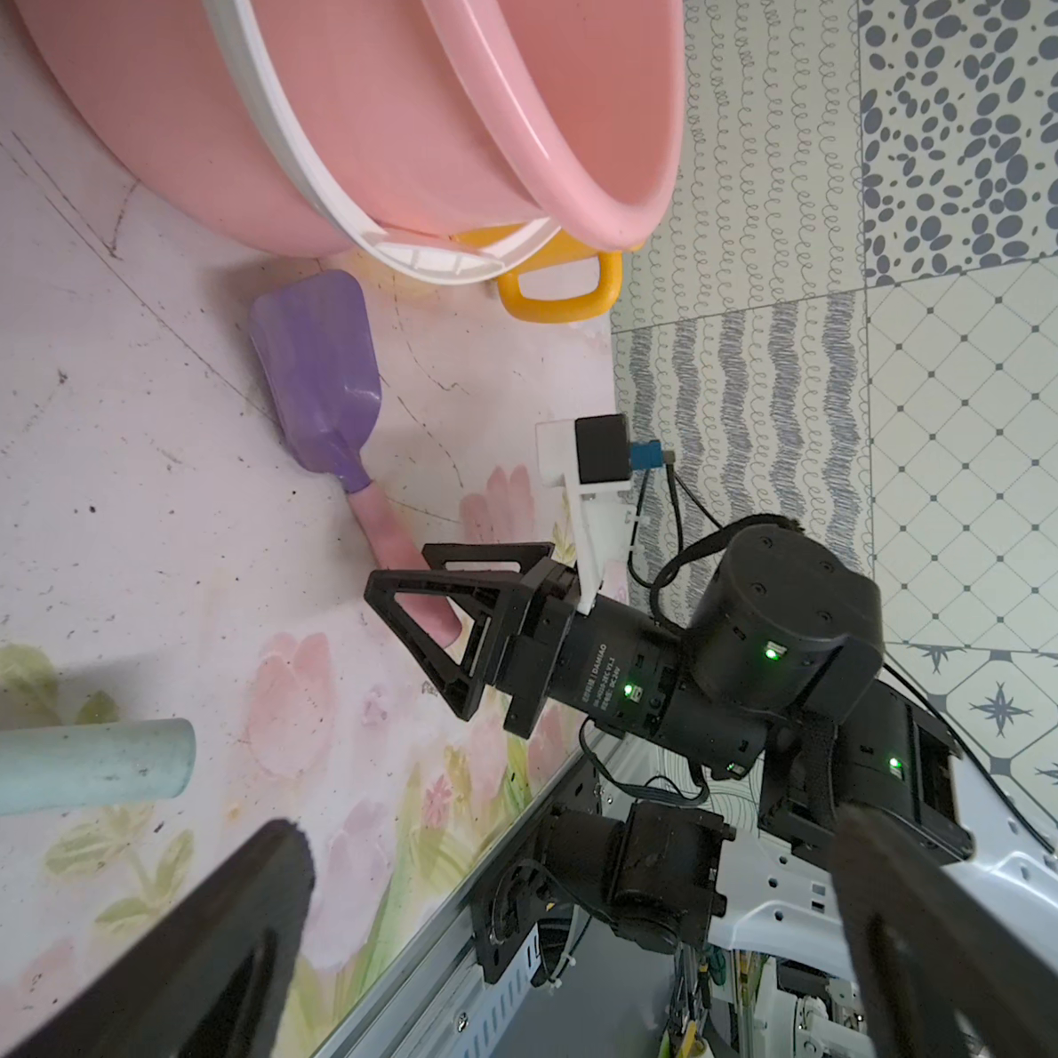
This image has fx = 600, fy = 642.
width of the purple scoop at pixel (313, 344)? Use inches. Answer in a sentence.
The span of the purple scoop at pixel (313, 344) from edge to edge is 1.9 in.
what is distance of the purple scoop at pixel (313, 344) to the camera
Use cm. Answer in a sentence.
The distance between the lens and the purple scoop at pixel (313, 344) is 27.2 cm.
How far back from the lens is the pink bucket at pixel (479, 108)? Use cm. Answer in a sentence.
Seen from the camera, the pink bucket at pixel (479, 108) lies at a depth of 14.4 cm.
